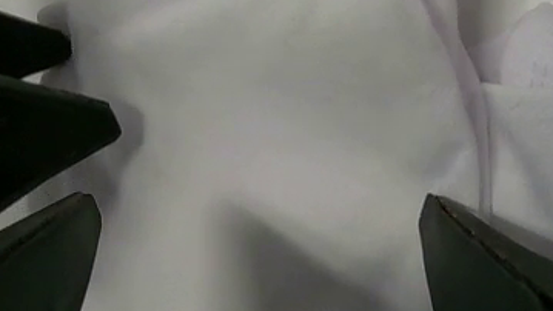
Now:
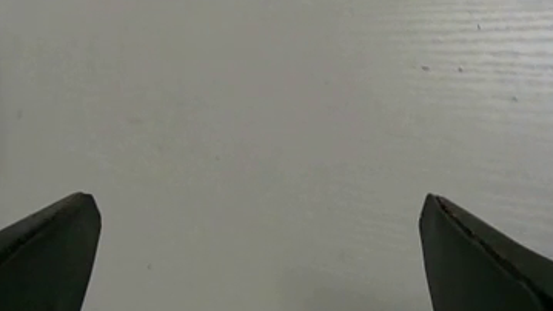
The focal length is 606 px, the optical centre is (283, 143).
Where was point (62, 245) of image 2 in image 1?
on the gripper
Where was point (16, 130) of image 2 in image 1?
hidden
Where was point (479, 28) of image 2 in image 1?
out of view
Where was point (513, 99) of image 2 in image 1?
out of view
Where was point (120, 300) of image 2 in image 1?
out of view
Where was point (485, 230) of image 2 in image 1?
on the gripper
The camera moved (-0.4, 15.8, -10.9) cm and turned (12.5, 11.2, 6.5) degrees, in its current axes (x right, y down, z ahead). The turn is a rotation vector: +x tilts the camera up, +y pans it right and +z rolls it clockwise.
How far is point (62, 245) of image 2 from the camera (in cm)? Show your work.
In image 1: it moves with the camera, so can't triangulate
Estimated depth ≈ 12.6 cm
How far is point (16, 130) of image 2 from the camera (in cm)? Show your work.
In image 1: hidden, so can't triangulate
Estimated depth ≈ 38.4 cm
